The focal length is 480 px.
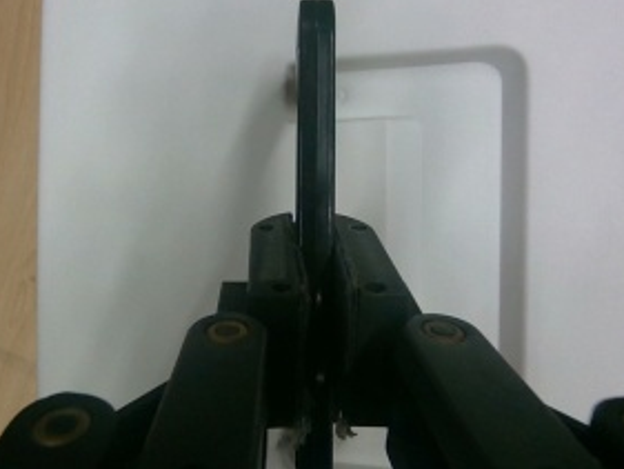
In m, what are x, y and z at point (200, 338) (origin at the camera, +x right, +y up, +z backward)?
(-0.017, -0.016, -0.072)

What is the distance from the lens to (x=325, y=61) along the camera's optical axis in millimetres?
95

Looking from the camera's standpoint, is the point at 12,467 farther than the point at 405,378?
No

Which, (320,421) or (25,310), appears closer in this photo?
(320,421)

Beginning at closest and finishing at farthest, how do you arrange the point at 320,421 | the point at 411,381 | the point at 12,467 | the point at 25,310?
the point at 12,467
the point at 411,381
the point at 320,421
the point at 25,310

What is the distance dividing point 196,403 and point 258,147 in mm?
129

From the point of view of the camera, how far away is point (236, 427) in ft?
0.18

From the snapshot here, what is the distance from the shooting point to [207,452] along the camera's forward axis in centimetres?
5.2

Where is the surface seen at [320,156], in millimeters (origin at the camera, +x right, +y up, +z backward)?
(1, 15, -95)

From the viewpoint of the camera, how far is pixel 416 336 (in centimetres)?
7.4

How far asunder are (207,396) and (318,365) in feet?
0.12

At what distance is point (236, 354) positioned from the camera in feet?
0.23

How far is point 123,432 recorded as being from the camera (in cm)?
6.0

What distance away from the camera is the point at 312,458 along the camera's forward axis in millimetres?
90

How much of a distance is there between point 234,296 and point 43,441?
41 mm

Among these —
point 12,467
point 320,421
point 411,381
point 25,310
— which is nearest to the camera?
point 12,467

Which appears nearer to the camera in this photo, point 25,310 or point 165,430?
point 165,430

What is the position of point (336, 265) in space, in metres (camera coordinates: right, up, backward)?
(0.004, -0.006, -0.093)

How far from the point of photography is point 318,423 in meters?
0.09

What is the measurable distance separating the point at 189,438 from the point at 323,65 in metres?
0.07

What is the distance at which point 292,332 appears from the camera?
3.16 inches

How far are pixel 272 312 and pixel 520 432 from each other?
3.9cm

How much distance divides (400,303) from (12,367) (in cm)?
36.5
